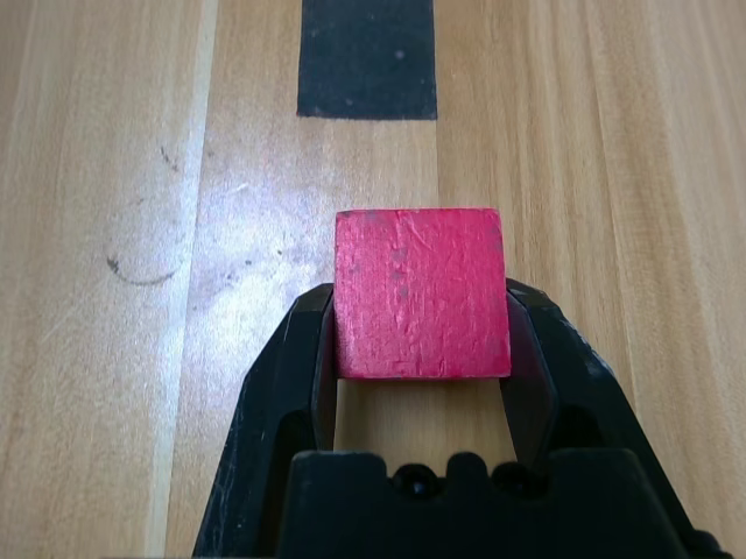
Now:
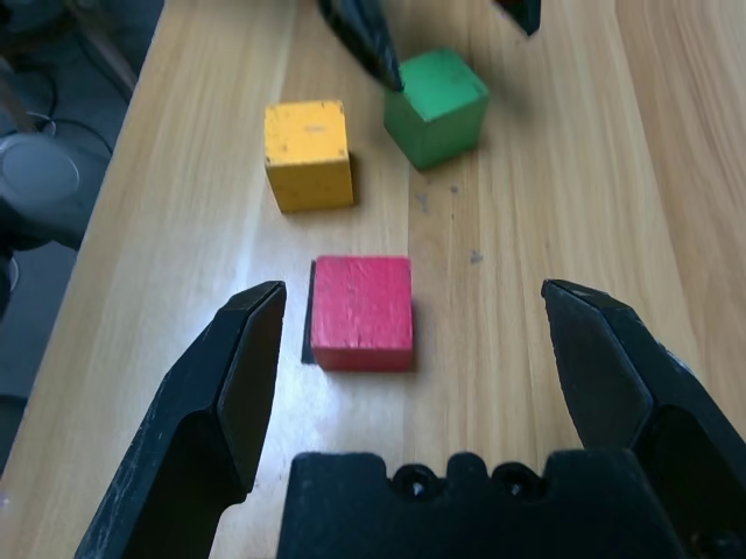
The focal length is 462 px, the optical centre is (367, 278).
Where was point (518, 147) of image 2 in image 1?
out of view
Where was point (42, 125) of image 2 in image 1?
out of view
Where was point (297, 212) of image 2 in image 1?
out of view
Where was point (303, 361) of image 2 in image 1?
[300, 111]
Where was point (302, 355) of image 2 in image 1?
[298, 104]
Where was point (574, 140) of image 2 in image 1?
out of view
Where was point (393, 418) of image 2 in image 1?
[424, 173]
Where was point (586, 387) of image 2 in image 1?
on the gripper
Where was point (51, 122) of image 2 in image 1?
out of view
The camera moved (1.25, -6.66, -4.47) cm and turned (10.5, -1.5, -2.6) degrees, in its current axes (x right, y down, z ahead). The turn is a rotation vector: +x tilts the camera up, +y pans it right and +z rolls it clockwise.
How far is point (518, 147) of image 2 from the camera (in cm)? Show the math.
In image 1: out of view, so can't triangulate
Depth by eye: about 26.1 cm
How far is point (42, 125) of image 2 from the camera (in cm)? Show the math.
In image 1: out of view, so can't triangulate
Depth by eye: about 124.5 cm
